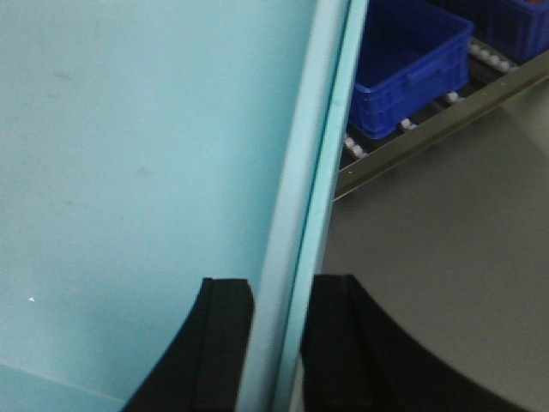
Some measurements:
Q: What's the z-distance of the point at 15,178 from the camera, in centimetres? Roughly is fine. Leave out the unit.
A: 21
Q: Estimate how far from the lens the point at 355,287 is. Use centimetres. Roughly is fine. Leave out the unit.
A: 10
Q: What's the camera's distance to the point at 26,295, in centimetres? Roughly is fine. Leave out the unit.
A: 20
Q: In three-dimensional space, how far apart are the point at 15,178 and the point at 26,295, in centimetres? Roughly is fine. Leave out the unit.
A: 6
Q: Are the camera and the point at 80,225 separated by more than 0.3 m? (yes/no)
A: No.
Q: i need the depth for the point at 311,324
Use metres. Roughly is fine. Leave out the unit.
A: 0.10
